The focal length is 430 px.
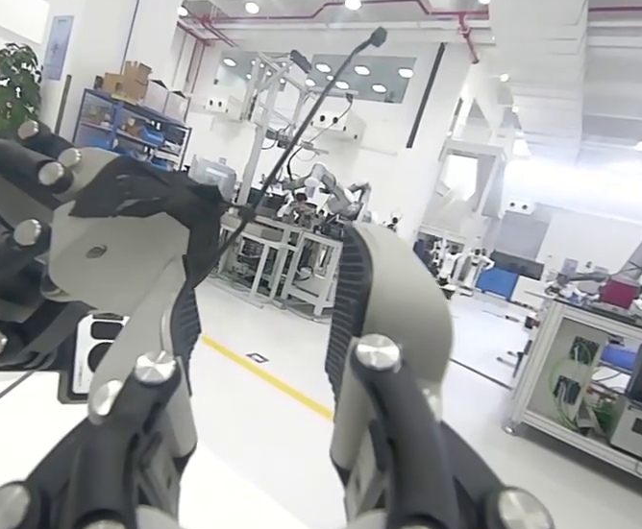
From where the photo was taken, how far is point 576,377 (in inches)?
117.82

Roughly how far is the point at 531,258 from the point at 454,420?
447.0 cm

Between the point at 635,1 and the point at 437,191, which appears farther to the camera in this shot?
the point at 437,191

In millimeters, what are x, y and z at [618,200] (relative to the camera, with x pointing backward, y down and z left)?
(-6353, -878, -3912)

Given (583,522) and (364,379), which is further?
(583,522)

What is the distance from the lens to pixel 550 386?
3.025 metres

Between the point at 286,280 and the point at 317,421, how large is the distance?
2086mm

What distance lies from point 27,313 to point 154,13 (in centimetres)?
571.2

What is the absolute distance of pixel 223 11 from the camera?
6738 millimetres

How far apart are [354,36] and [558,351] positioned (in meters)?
5.704

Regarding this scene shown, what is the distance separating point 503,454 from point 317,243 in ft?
7.767

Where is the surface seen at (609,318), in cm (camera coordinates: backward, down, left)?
(-296.0, 33.2, -176.4)

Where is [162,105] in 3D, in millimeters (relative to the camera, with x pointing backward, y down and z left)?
(-4718, -1858, 1866)

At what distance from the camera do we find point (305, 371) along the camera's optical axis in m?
2.841

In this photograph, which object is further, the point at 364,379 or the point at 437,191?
the point at 437,191

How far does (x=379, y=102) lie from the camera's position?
6845mm

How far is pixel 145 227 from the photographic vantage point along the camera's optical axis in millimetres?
115

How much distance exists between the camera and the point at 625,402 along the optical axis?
9.417 ft

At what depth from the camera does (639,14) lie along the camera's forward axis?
5049 millimetres

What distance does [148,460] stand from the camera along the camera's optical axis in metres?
0.071

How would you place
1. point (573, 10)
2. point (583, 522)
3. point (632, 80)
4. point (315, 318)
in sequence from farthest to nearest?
1. point (632, 80)
2. point (573, 10)
3. point (315, 318)
4. point (583, 522)

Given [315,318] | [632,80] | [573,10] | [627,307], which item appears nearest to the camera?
[627,307]

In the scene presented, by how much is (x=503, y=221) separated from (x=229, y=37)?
5.210 meters
